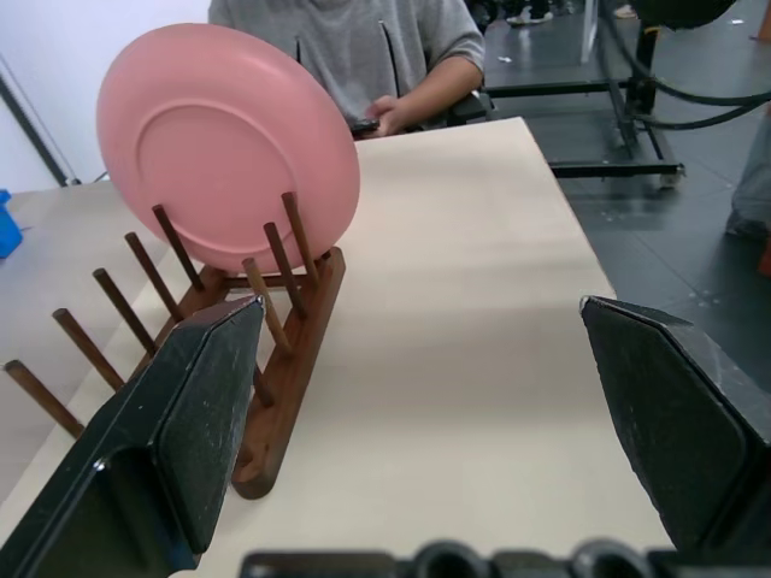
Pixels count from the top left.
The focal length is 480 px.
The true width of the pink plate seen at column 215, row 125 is 19.4 centimetres.
